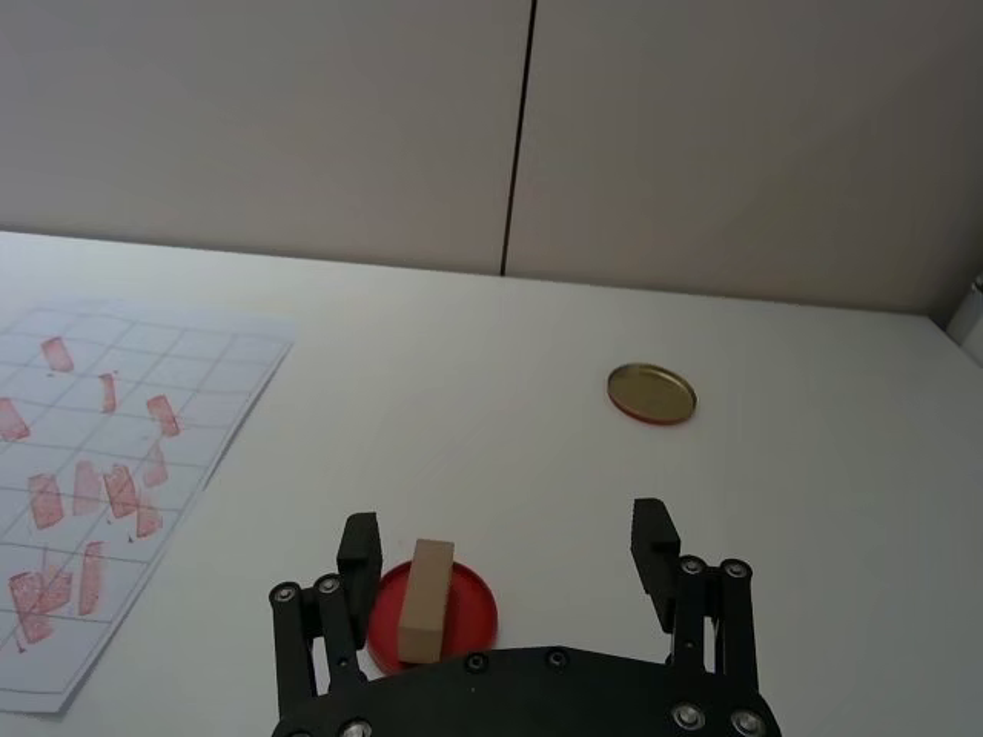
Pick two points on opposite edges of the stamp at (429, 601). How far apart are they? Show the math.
True span: about 1.8 cm
Edge pixels: (405, 599), (446, 604)
Span in the image = sqrt((446 - 405)^2 + (604 - 599)^2) = 41 px
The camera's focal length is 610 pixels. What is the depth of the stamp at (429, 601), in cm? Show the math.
Distance = focal length * true span / span in the image = 610 * 1.8 / 41 = 26.8 cm
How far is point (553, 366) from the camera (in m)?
0.470
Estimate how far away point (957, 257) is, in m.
0.548
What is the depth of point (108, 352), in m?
0.423
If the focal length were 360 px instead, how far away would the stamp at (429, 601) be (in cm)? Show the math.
Distance = focal length * true span / span in the image = 360 * 1.8 / 41 = 15.8 cm
